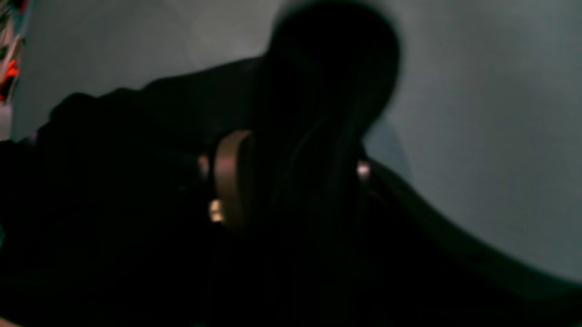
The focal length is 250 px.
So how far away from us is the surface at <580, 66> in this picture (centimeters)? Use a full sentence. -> Relative to the camera, the surface at <580, 66> sits at a depth of 9.5 cm.
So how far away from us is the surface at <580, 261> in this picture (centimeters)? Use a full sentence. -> Relative to the camera, the surface at <580, 261> sits at a depth of 9.5 cm.
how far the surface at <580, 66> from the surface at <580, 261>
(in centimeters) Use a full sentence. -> The segment joining the surface at <580, 66> and the surface at <580, 261> has a length of 7.7 cm.
